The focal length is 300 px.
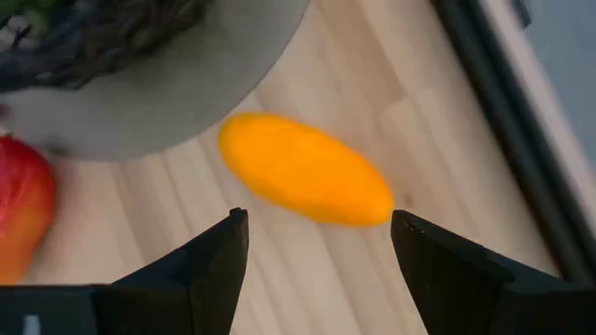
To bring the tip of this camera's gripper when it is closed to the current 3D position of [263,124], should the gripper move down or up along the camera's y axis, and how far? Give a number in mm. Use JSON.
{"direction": "up", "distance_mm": 45}

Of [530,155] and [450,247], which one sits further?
[530,155]

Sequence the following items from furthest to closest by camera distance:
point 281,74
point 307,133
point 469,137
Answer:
point 281,74, point 469,137, point 307,133

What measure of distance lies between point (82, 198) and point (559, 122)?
35.5 cm

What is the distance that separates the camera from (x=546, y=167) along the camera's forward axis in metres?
0.183

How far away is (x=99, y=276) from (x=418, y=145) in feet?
0.908

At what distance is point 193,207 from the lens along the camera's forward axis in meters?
0.236

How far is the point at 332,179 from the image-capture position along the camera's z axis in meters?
0.165

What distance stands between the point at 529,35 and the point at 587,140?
74 millimetres

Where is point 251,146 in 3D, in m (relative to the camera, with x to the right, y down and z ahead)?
(-0.025, -0.013, 0.173)

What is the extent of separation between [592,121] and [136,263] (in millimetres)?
337

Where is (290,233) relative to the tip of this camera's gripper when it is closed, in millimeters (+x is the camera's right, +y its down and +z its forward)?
(-14, 28, 113)

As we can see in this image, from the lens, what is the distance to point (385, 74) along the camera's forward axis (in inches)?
8.16

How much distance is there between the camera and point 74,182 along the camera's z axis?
25.7cm

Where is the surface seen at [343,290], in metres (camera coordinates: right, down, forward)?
(0.034, 0.087, 0.216)

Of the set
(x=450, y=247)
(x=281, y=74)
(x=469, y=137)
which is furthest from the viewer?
(x=281, y=74)

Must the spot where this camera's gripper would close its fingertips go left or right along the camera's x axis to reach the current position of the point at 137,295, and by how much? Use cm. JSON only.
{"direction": "left", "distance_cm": 3.3}

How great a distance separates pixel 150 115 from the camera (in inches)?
9.43

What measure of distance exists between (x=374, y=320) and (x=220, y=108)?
7.52 inches

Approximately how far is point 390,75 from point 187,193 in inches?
6.84

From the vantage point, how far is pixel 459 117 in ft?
0.653

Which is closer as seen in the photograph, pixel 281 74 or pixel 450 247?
pixel 450 247

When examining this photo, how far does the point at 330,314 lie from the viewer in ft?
0.714

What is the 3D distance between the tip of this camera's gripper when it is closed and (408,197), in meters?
0.118

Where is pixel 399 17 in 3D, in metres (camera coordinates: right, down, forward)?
(0.071, -0.104, 0.205)

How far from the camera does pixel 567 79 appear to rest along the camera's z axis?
184 mm

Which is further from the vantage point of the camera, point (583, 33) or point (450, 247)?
point (583, 33)
